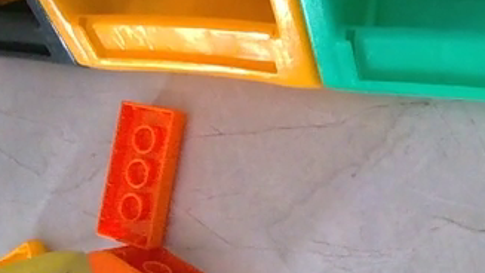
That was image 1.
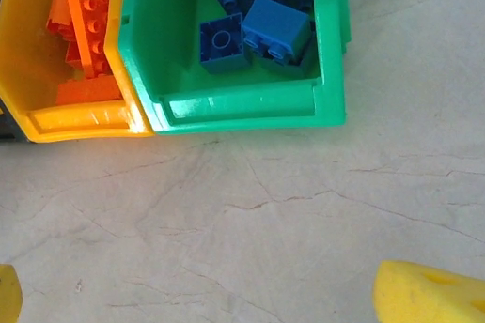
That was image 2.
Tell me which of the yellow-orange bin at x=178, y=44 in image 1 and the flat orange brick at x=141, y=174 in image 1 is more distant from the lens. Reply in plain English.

Measured from the camera, the farther of the yellow-orange bin at x=178, y=44 in image 1 and the flat orange brick at x=141, y=174 in image 1 is the flat orange brick.

